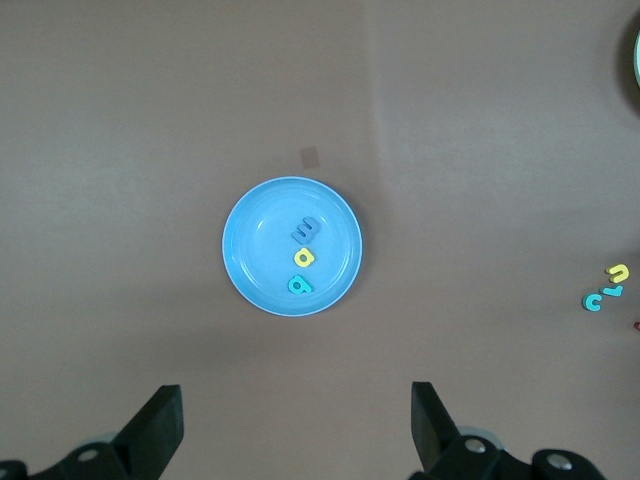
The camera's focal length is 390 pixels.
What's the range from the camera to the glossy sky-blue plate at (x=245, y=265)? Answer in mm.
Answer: about 569 millimeters
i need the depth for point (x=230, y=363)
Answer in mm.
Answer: about 591 millimeters
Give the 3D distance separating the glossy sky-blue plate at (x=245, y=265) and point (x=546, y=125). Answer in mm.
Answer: about 475 millimeters
